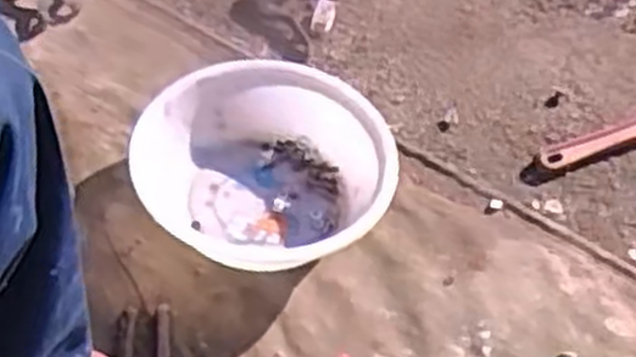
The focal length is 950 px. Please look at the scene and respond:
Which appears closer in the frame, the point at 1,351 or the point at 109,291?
the point at 1,351

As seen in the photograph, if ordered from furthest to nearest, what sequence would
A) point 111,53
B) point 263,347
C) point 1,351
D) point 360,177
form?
point 111,53, point 360,177, point 263,347, point 1,351

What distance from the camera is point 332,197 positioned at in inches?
40.13

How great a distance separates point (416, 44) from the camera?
1.201m

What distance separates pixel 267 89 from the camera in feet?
3.361

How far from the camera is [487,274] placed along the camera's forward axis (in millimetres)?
973

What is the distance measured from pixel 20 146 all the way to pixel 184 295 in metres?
0.467

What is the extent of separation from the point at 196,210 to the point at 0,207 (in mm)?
521

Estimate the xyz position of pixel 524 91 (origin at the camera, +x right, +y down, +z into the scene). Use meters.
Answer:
(0.243, -0.101, 1.152)

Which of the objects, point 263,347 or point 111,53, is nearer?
point 263,347

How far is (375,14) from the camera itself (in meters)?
1.243

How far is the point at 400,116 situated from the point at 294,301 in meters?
0.299

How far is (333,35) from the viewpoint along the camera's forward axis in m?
1.202

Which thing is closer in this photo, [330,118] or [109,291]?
[109,291]

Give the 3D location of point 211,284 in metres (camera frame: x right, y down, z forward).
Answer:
(-0.106, 0.105, 0.938)

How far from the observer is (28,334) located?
2.129 ft

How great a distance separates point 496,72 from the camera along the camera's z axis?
1.173 meters

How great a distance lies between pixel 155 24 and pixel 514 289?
0.550 meters

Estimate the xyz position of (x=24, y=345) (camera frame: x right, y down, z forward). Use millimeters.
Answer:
(-205, 117, 652)

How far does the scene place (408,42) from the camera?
47.38 inches

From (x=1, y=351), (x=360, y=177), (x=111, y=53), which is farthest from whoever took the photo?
(x=111, y=53)

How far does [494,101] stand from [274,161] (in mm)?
283

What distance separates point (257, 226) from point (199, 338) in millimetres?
147
